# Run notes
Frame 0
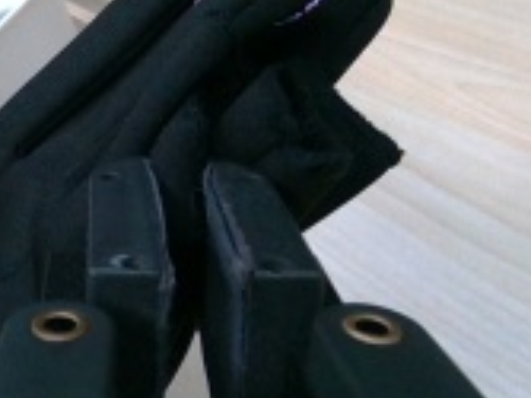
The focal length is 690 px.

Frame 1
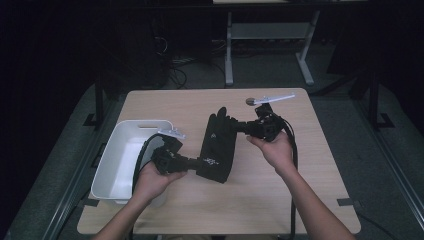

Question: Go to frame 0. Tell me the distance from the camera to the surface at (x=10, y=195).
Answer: 125 mm

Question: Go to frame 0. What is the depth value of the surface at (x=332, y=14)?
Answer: 126 mm

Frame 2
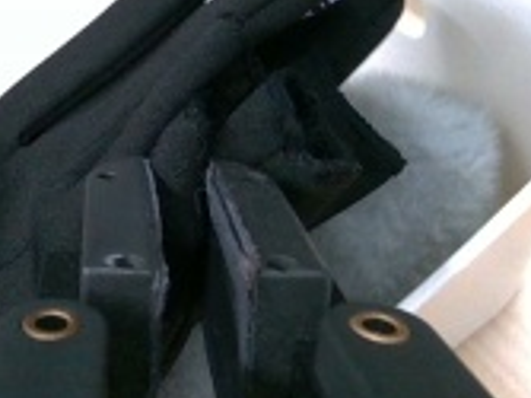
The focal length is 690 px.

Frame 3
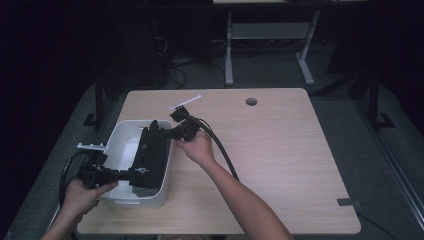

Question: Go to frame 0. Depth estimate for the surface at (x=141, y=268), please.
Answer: 74 mm

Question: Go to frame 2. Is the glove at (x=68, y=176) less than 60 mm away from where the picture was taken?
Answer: Nope

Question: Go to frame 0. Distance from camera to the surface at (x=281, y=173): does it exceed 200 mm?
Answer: Nope

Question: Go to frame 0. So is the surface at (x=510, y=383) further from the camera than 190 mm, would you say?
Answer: Yep

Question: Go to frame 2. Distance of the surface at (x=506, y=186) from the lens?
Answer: 187 mm

